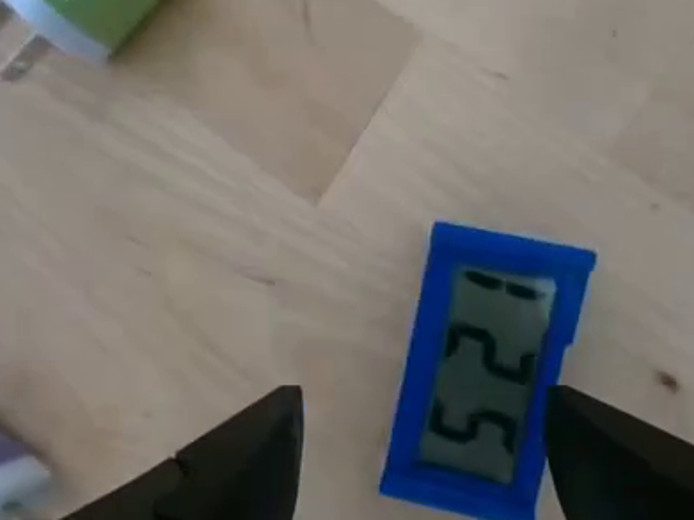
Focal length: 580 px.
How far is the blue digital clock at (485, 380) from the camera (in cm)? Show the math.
Actual size ≈ 6.3 cm
Edge pixels: (459, 512), (515, 236)
Size in pixels = √((515 - 459)² + (512 - 236)²) = 282 px
Depth = focal length · actual size / size in pixels = 580 · 6.3 / 282 = 13.0 cm
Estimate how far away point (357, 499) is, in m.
0.148
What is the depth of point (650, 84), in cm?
13.1
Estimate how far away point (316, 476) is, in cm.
14.9
